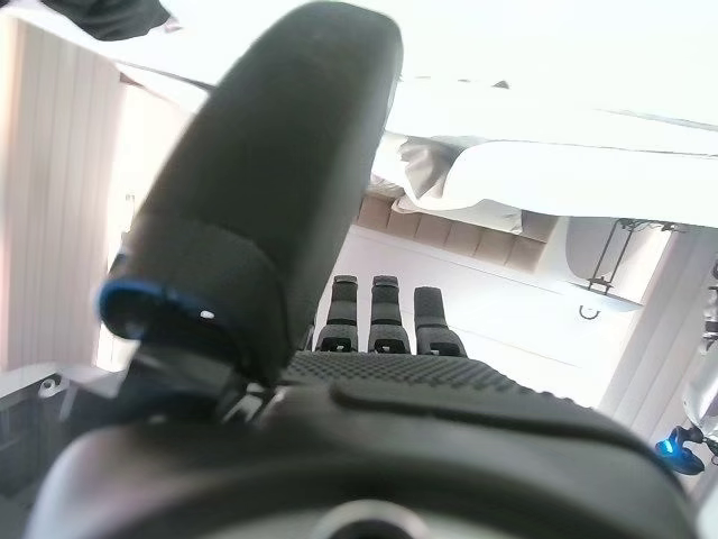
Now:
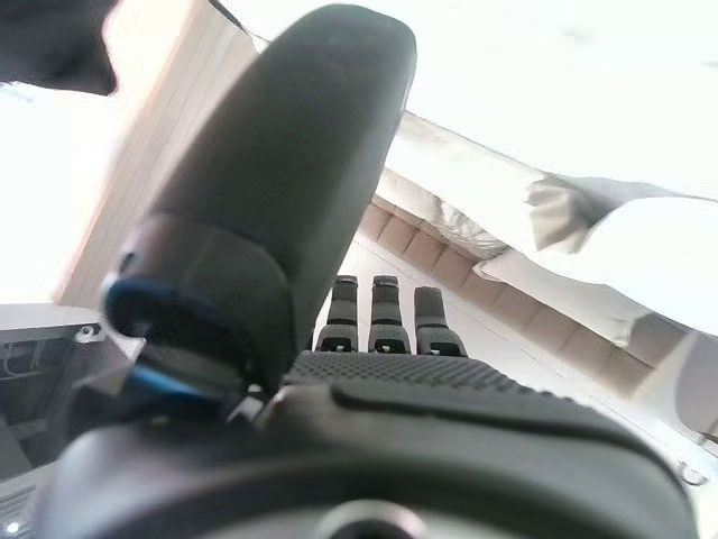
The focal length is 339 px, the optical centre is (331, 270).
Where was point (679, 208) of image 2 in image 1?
[493, 150]
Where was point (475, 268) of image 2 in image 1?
[393, 207]
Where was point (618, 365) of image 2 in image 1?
[520, 249]
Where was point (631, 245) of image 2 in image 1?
[472, 182]
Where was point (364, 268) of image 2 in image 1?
hidden
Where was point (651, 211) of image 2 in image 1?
[477, 156]
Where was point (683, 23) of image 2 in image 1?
[435, 61]
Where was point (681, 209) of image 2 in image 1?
[494, 150]
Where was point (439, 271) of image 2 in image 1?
[364, 218]
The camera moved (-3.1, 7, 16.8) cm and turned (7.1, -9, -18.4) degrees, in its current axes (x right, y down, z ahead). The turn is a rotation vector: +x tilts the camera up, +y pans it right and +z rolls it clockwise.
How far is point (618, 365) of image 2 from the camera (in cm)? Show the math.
In image 1: (520, 249)
Lens distortion: small
With the camera's turn undone = (520, 249) rotated by (-7.1, 9, 18.4) degrees = (589, 368)
Disparity in x = 589 - 618 = -29 px
Pixels from centre = 589 - 331 = 258 px
Depth = (focal length * move right - pixels from centre * move ahead) / disparity = (339 * (-3.1) - 258 * 16.8) / (-29) = (-1050.9 - 4334.4) / (-29) = -5385.3 / (-29) = 185.7 cm
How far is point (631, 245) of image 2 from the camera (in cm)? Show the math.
In image 1: (472, 182)
Lens distortion: small
With the camera's turn undone = (472, 182) rotated by (-7.1, 9, 18.4) degrees = (552, 280)
Disparity in x = 552 - 631 = -79 px
Pixels from centre = 552 - 331 = 221 px
Depth = (focal length * move right - pixels from centre * move ahead) / disparity = (339 * (-3.1) - 221 * 16.8) / (-79) = (-1050.9 - 3712.8) / (-79) = -4763.7 / (-79) = 60.3 cm
